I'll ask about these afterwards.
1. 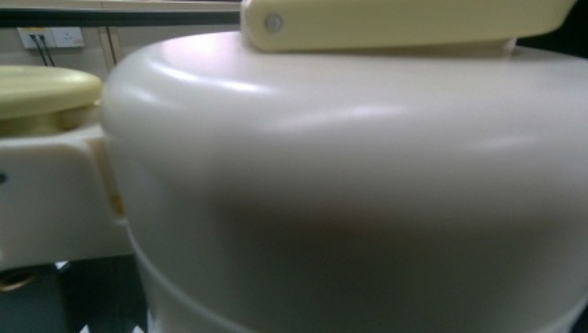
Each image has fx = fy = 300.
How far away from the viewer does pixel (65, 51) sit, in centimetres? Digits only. 110.9
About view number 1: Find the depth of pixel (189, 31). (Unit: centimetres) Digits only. 134.1
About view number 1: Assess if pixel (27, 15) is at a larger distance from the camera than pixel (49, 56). No.
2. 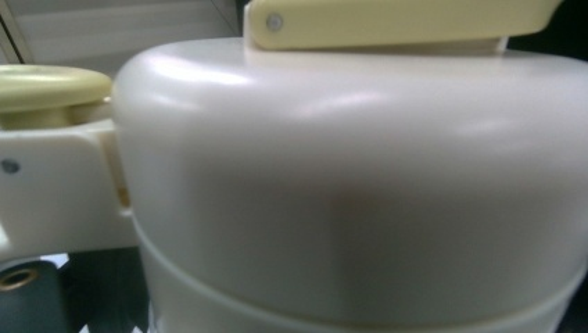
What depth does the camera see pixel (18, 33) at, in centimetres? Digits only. 97.9
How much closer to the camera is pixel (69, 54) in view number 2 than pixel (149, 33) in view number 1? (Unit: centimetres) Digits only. 17.3
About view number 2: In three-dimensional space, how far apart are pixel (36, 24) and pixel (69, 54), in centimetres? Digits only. 11.7
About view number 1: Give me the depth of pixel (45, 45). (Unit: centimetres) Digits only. 105.8
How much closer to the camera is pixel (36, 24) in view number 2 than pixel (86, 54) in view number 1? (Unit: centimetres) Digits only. 15.7
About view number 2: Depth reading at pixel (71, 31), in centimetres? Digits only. 105.1
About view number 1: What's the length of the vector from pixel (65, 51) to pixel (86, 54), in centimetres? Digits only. 6.5
